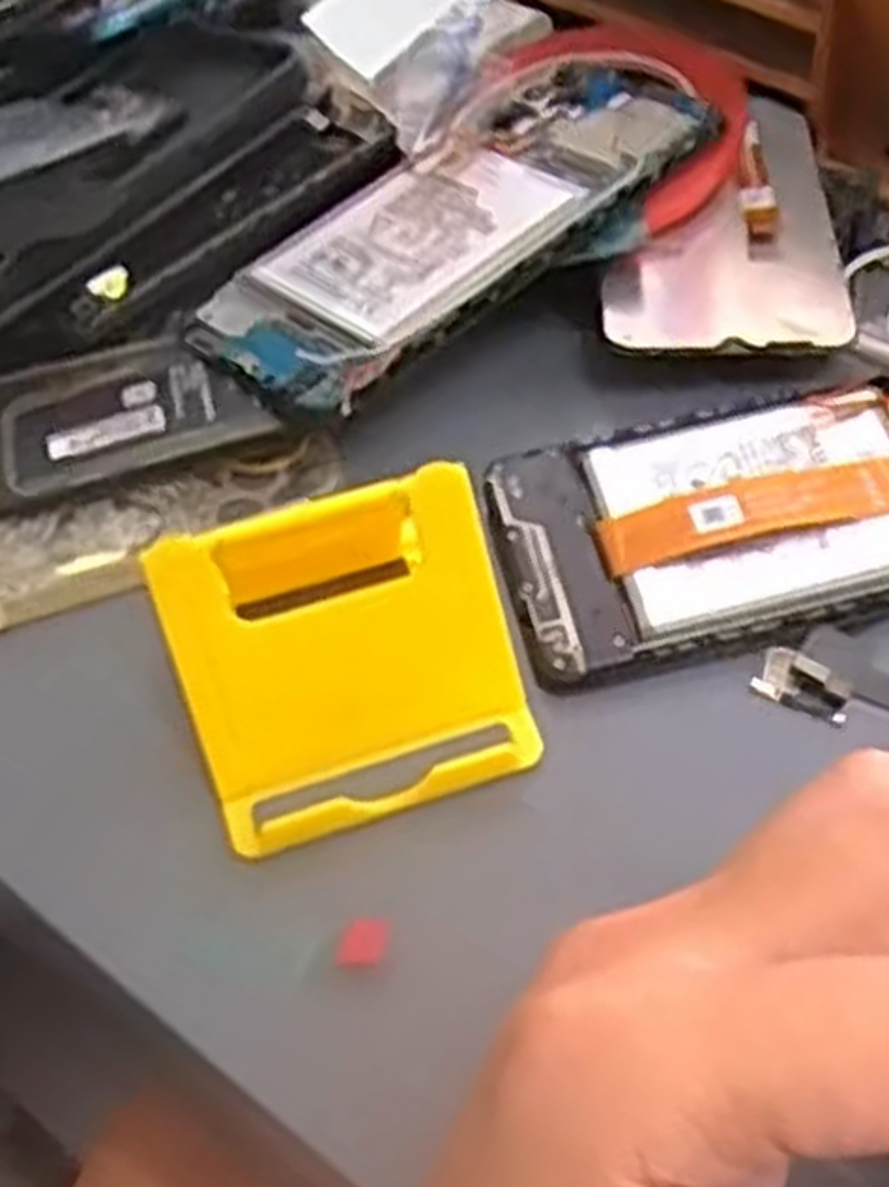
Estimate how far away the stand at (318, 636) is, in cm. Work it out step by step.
Edges: (185, 705), (506, 613)
Actual size across the line of sight ≈ 7.4 cm
Apparent size = √((506 - 185)² + (705 - 613)²) = 334 px
Focal length ≈ 1410 px
Depth = focal length · actual size / apparent size = 1410 · 7.4 / 334 = 31.2 cm
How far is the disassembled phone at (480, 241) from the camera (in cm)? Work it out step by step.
Edges: (238, 375), (663, 84)
Actual size across the line of sight ≈ 14.7 cm
Apparent size = √((663 - 238)² + (375 - 84)²) = 515 px
Depth = focal length · actual size / apparent size = 1410 · 14.7 / 515 = 40.2 cm
